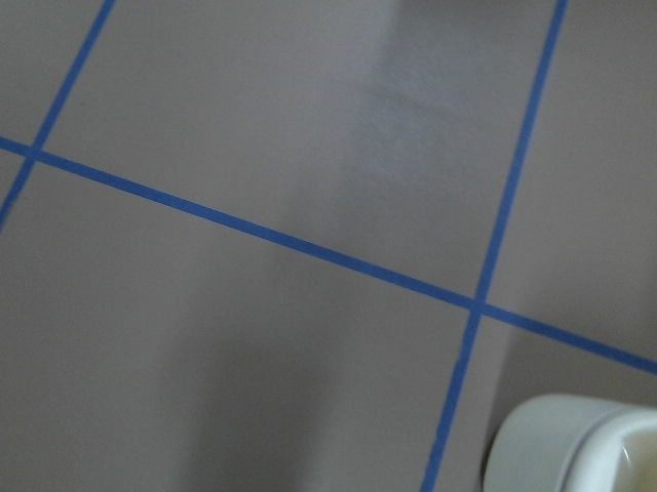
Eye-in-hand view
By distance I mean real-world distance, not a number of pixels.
Tell me the distance between pixel (x=357, y=238) and pixel (x=609, y=218).
=> 21.8 cm
Compute the depth of pixel (x=357, y=238) in camera coordinates.
=> 40.3 cm
How far apart are pixel (x=371, y=383) and pixel (x=321, y=199) in real space, point to point?
=> 15.8 cm
In this image, is pixel (x=609, y=218) over 80 cm away from the camera? Answer yes or no.
=> no
What's the depth to pixel (x=371, y=383)?
=> 38.0 cm
Along the viewing direction, how far away is pixel (x=315, y=435)?
=> 37.2 cm
Camera distance of pixel (x=331, y=443)?
=> 37.1 cm
